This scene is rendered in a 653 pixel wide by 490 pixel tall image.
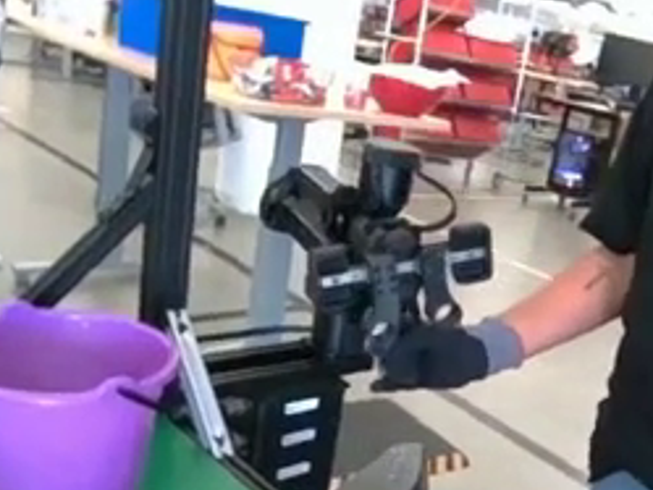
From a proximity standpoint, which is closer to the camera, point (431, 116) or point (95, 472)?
point (95, 472)

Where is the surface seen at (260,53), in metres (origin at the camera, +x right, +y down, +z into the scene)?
(-0.170, -0.536, 2.545)

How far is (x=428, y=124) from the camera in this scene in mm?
2695

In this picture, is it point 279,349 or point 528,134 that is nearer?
point 279,349

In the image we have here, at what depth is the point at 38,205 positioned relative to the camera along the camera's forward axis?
14.267 feet

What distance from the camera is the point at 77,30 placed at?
10.483ft

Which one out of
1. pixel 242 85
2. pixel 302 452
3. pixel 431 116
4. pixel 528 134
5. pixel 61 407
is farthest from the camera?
pixel 528 134

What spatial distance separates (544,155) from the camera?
17.447 ft

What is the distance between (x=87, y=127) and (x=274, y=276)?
2.789m

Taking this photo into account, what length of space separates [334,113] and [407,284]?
156.0cm

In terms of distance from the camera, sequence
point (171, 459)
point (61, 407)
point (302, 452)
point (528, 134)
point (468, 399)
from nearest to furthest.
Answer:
point (61, 407), point (171, 459), point (302, 452), point (468, 399), point (528, 134)

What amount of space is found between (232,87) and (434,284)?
1.596 m

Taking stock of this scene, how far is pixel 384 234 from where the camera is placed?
2.910 ft

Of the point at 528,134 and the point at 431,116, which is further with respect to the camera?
the point at 528,134

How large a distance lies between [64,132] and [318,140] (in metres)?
2.789

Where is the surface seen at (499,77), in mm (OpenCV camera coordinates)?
(1059, -1015, 5173)

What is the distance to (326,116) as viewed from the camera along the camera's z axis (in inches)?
93.52

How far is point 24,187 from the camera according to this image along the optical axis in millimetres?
4613

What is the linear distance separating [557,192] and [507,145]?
17.84 inches

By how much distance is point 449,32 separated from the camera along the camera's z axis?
5.094 meters

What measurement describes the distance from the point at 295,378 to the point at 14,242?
10.100 feet

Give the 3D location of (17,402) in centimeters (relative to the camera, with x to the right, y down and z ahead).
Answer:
(-20.0, 10.5, 59.3)

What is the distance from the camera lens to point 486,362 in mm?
882
